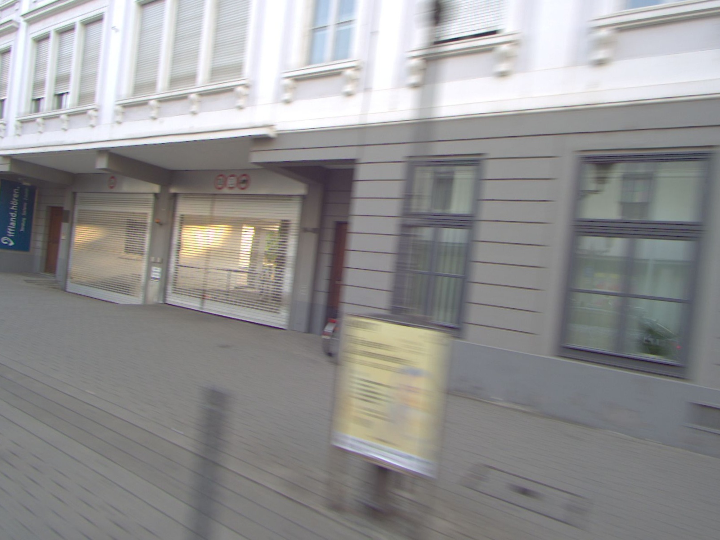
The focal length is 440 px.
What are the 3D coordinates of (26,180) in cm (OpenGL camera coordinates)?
(-1230, 317, -1649)

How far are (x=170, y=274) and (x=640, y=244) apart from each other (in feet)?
37.3

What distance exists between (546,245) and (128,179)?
12.9m

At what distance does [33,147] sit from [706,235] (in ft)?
53.0

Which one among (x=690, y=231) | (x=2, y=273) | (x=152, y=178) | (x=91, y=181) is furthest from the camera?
(x=2, y=273)

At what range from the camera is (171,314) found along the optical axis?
10.8 m

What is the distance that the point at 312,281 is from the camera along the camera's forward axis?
999cm

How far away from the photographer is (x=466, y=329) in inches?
245

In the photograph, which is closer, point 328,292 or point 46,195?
point 328,292

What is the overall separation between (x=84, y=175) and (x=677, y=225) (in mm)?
16774

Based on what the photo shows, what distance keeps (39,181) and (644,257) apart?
19563 millimetres

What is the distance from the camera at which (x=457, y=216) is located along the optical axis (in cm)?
704

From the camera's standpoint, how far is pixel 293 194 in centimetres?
1041

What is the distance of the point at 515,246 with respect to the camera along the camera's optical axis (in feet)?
19.5

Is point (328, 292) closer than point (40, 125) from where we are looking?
Yes

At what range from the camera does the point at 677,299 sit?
503 centimetres

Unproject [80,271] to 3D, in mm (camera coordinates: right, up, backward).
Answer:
(-9559, -55, -15203)

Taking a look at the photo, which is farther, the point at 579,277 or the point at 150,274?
the point at 150,274

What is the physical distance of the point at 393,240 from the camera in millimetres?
6897

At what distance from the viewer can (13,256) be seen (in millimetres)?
16357

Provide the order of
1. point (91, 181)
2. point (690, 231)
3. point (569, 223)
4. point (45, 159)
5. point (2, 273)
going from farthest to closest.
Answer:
point (2, 273), point (91, 181), point (45, 159), point (569, 223), point (690, 231)

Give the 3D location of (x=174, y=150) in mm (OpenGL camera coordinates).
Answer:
(-4185, 2591, -10109)

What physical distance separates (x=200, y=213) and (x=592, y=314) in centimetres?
988
